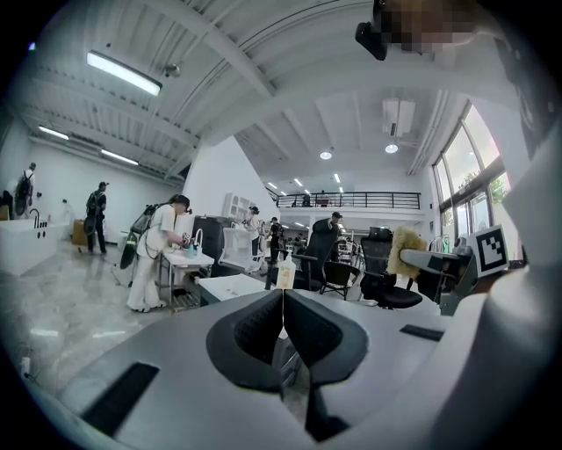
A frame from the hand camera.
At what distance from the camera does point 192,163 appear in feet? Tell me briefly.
About 6.4 feet from the camera.

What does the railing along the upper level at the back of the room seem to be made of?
It seems to be made of dark metal.

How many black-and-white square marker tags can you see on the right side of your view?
Just one.

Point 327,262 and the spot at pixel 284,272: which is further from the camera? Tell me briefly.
Point 327,262 is the farther one.

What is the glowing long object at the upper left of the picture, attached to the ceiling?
A fluorescent-style ceiling light.

